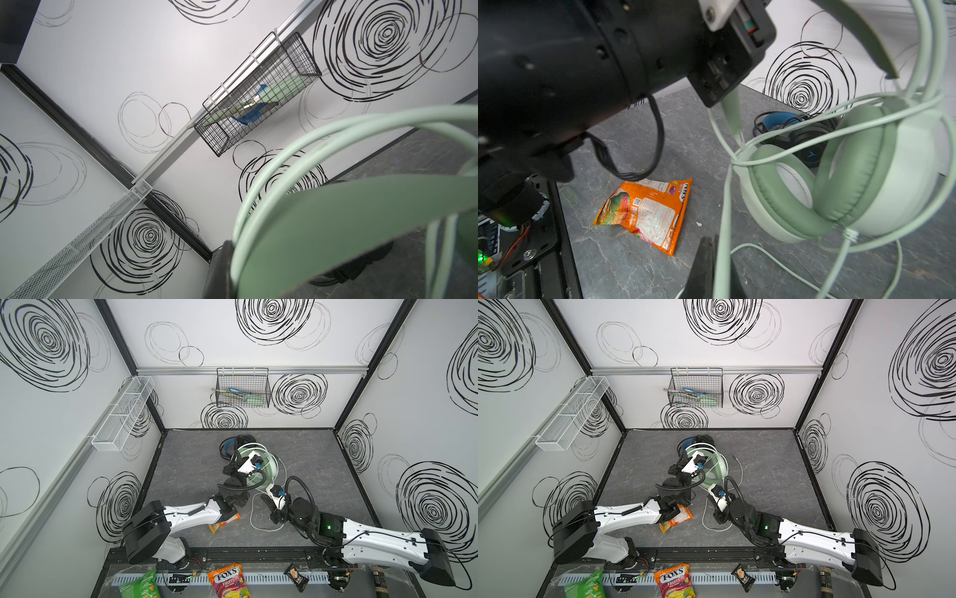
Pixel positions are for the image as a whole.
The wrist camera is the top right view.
> The orange packet near (645, 210) right of the gripper? Return a boolean.
false
> Quick check: fingertips to the orange packet near (645, 210), along the approach axis, how far? Give it in cm. Tell me briefly.
15.1 cm more.
